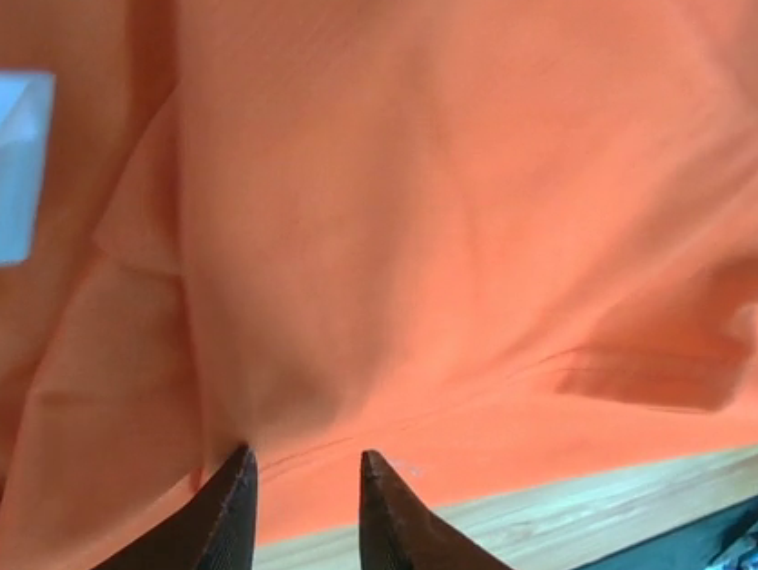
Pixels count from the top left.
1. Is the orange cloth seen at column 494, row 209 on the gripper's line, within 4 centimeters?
No.
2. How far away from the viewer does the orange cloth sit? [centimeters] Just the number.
13.3
